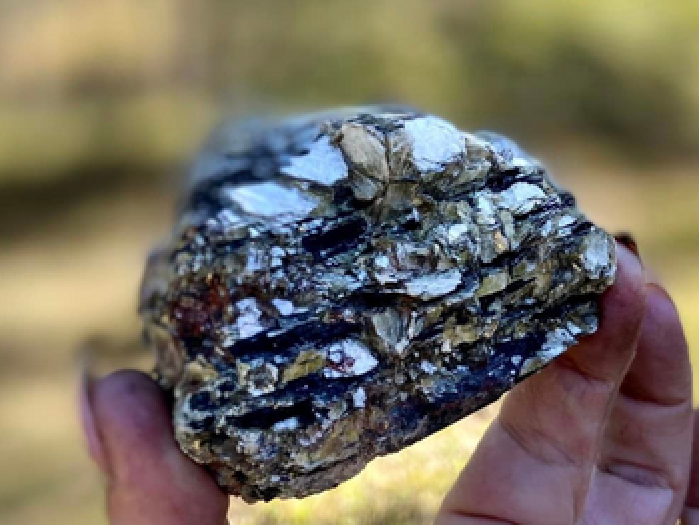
Question: How far is the mineral specimen at <357, 293> from where the picture was taken, in cm? A rough figure will do.
Answer: 19 cm

Question: Measure how far the mineral specimen at <357, 293> and the spot at pixel <61, 199> are from each other. Use cm. A rough figure will do.
Answer: 9 cm

Question: Need the camera-distance difference: the spot at pixel <61, 199> minus the spot at pixel <429, 151>. Use cm. A rough figure will do.
Answer: 6 cm

